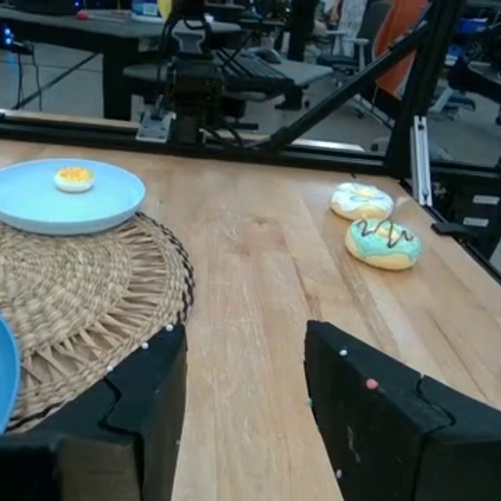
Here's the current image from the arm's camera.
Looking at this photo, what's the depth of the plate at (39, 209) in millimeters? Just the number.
513

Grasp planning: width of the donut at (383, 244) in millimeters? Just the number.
78

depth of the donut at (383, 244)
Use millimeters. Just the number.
487

